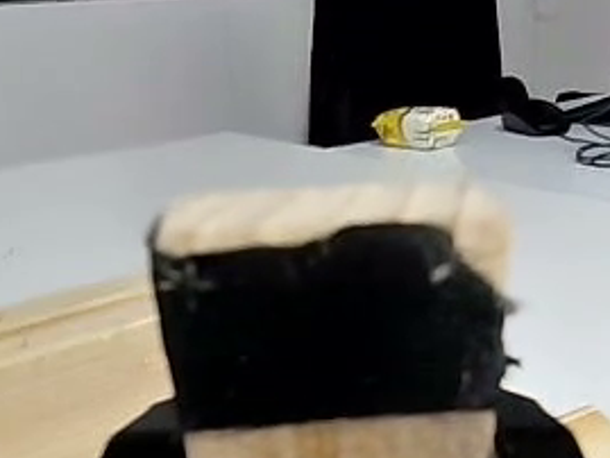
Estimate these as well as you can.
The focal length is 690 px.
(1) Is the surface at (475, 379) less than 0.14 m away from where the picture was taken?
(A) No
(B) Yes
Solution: B
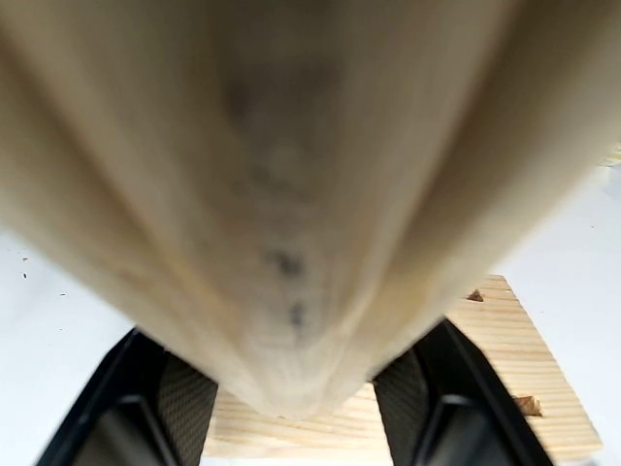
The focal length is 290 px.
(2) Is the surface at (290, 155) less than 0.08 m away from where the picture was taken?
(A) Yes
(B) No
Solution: A
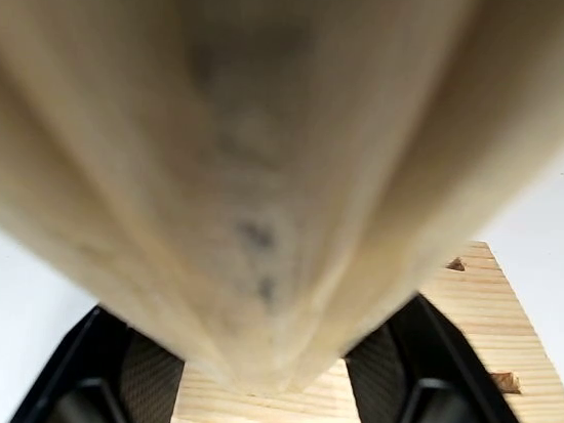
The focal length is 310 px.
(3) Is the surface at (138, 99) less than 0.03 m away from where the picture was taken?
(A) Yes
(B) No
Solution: B
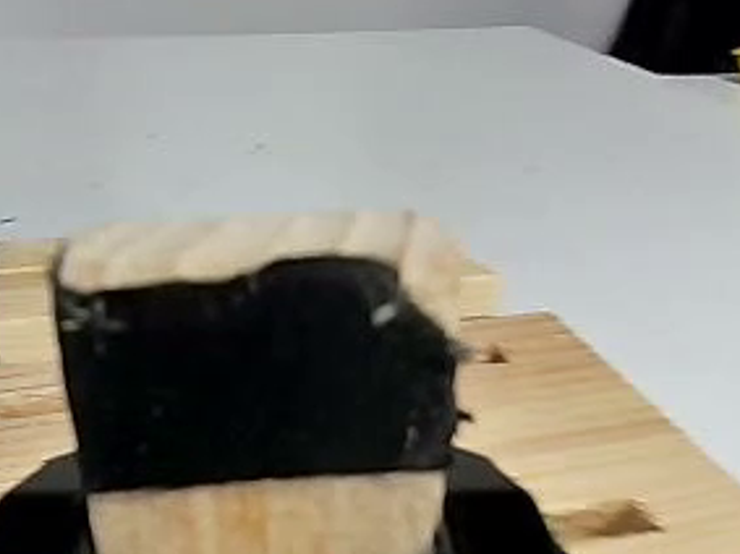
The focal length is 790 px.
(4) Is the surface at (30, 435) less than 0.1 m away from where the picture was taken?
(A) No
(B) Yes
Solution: A
